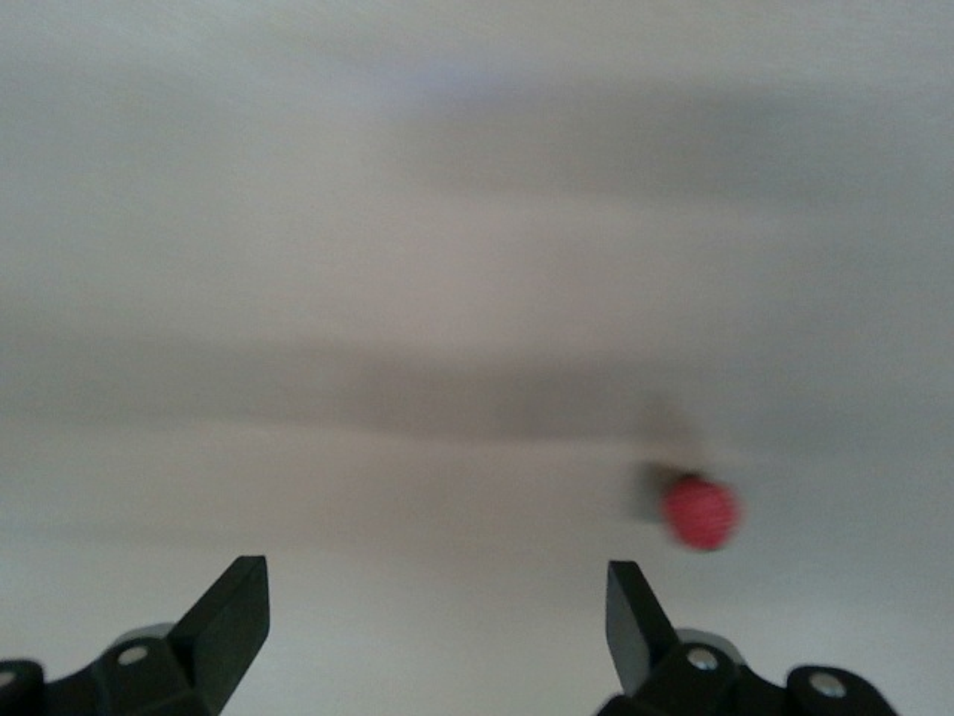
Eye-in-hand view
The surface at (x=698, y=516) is 2.7 cm above the work surface.
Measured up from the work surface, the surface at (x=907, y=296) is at 0.0 cm.
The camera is 21.1 cm above the work surface.
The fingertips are 9.5 cm off the work surface.
